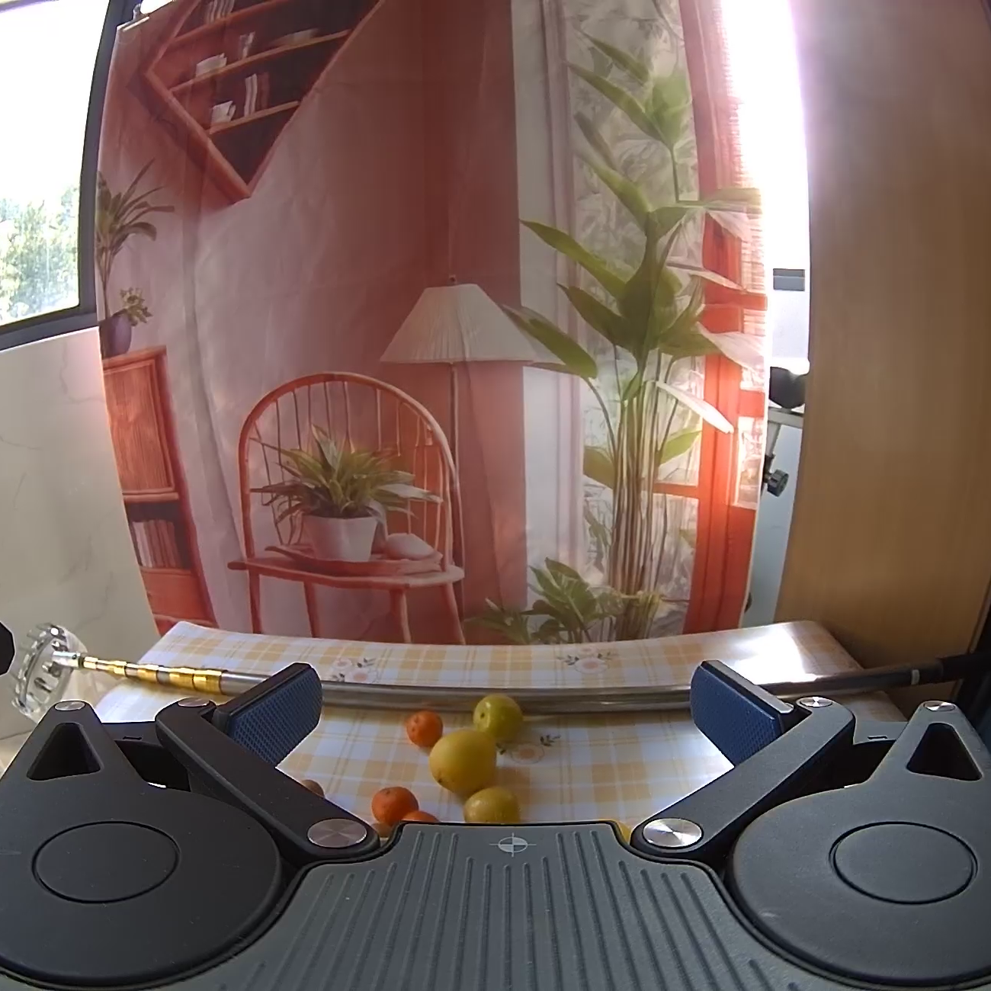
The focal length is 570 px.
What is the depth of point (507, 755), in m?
0.513
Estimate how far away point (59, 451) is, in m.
1.052
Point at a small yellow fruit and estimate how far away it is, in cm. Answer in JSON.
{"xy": [492, 803], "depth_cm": 40.5}
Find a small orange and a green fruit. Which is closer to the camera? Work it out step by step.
Small orange: pixel (389, 803), depth ~ 42.0 cm
Green fruit: pixel (500, 717), depth ~ 51.4 cm
Comparison: 42.0 < 51.4
Closer to the camera: small orange
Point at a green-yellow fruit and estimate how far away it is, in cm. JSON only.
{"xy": [466, 755], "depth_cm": 45.4}
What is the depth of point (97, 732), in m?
0.069
